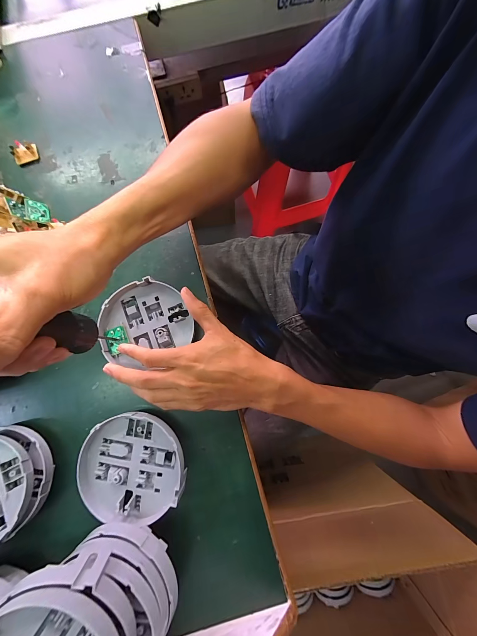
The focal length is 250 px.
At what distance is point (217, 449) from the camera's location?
0.271 metres

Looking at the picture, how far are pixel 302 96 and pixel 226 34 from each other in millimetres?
372

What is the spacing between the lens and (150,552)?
214 mm

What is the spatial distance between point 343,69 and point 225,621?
498mm

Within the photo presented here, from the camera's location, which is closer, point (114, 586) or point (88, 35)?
point (114, 586)

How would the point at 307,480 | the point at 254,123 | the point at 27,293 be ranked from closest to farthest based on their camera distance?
the point at 27,293, the point at 254,123, the point at 307,480

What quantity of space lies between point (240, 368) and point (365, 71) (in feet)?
0.862

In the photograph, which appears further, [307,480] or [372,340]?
[307,480]

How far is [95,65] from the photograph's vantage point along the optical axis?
0.370 meters

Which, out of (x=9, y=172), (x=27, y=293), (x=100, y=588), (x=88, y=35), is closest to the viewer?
(x=27, y=293)

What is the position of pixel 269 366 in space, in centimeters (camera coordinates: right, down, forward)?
(3.2, 5.1, 25.9)

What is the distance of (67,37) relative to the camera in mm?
372

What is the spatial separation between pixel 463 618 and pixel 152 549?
668mm

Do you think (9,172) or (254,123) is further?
(9,172)

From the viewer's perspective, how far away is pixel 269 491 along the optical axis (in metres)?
0.626

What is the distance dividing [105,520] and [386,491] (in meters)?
0.563

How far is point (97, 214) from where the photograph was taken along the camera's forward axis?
0.176m

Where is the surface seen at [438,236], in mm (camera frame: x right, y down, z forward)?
(170, -70, 211)

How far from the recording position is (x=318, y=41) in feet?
0.682

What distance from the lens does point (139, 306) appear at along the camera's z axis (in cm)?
28.8

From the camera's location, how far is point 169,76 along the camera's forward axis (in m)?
0.635

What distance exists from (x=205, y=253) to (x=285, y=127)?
39.8 centimetres

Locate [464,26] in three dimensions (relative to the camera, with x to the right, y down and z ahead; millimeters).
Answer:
(134, -173, 147)
